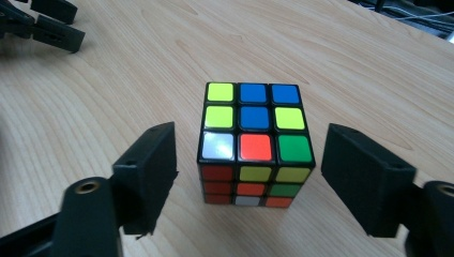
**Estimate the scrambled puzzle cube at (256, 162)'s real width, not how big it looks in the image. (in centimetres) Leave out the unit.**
5.4

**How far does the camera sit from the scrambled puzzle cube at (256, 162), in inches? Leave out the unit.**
4.2

